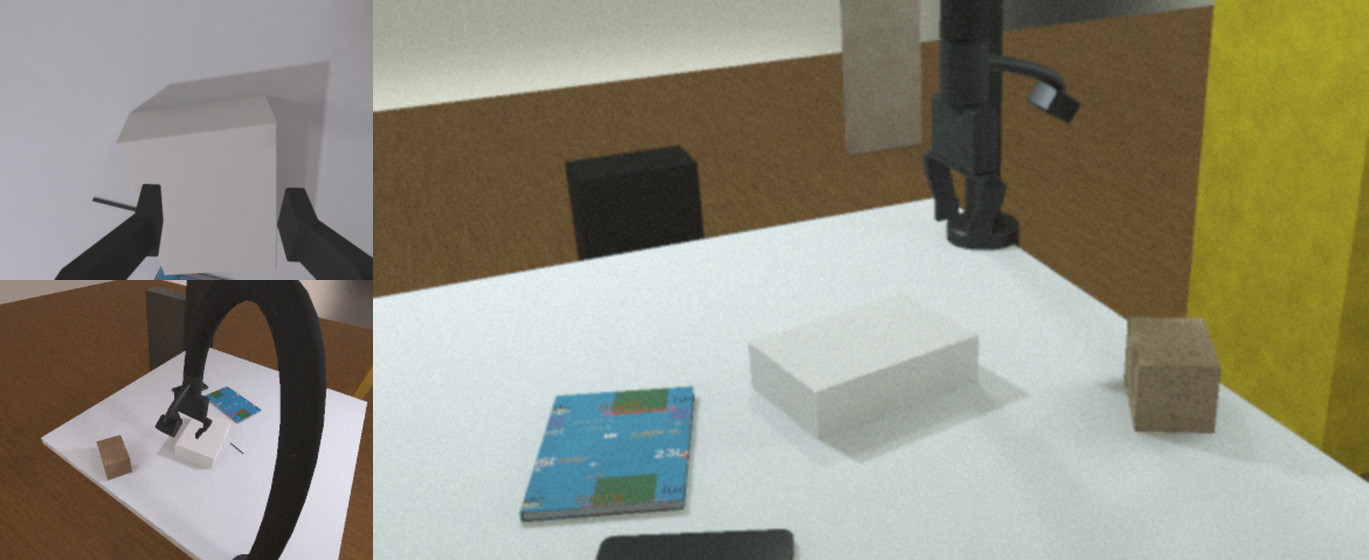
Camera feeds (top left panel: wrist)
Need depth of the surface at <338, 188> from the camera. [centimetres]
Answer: 30 centimetres or so.
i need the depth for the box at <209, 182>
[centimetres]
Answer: The box at <209, 182> sits about 24 centimetres away.
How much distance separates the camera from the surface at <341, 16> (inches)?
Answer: I'd estimate 8 inches.
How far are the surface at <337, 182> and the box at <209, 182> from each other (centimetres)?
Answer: Roughly 15 centimetres.
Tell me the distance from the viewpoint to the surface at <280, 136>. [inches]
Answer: That's 11 inches.
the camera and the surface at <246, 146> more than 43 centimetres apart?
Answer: No
